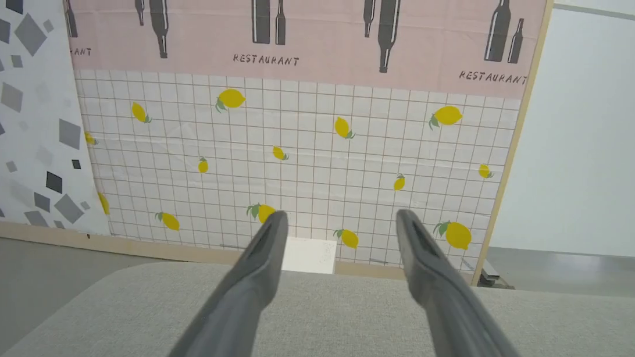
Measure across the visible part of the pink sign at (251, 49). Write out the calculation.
Real size ≈ 125.5 cm
Edges: (71, 49), (534, 49)
Apparent size = 534 - 71 = 463 px
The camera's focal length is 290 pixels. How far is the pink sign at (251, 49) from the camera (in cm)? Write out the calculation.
Distance = focal length · real size / apparent size = 290 · 125.5 / 463 = 78.6 cm
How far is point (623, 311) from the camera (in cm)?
35.9
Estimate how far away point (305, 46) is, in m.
0.737
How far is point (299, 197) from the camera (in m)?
0.893
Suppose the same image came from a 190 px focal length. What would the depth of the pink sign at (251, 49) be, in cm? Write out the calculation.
Distance = focal length · real size / apparent size = 190 · 125.5 / 463 = 51.5 cm
